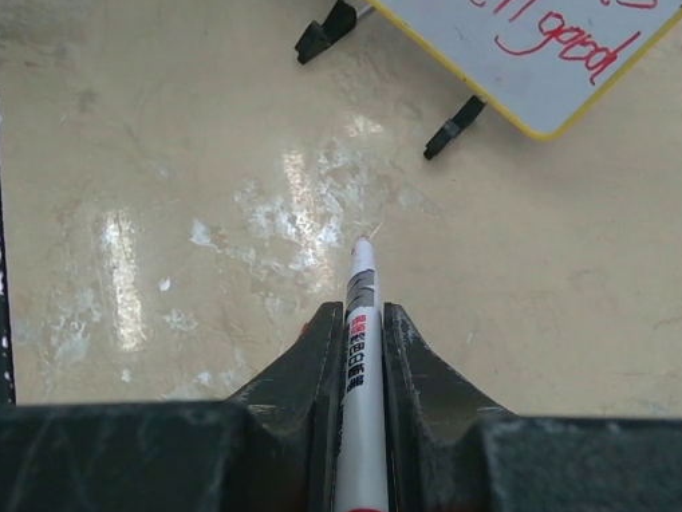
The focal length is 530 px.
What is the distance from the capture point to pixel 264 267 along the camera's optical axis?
0.414 metres

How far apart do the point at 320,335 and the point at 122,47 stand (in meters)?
0.456

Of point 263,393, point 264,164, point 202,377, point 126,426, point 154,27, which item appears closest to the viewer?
point 126,426

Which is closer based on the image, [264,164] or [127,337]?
[127,337]

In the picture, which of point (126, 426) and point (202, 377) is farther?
point (202, 377)

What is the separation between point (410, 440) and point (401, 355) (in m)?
0.041

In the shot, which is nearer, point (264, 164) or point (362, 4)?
point (264, 164)

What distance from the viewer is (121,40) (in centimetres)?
47.9

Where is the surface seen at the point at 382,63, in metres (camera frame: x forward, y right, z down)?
(0.497, 0.040, -0.183)

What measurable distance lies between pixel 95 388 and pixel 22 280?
9.9 centimetres

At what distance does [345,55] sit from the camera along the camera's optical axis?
1.628ft

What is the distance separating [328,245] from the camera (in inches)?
16.74

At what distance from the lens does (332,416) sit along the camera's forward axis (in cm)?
9.4

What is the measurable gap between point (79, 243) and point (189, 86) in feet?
0.541

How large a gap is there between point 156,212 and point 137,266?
4.6 cm

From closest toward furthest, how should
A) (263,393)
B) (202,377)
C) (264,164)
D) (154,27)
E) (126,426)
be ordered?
(126,426), (263,393), (202,377), (264,164), (154,27)

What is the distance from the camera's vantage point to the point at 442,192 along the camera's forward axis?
0.453 m

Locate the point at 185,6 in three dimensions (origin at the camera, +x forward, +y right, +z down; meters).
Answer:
(0.500, -0.146, -0.236)

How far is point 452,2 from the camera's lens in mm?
406

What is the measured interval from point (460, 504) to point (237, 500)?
2.0 cm

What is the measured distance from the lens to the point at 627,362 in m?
0.413

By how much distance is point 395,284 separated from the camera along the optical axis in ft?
1.374

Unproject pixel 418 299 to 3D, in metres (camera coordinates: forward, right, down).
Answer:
(0.416, 0.062, 0.034)
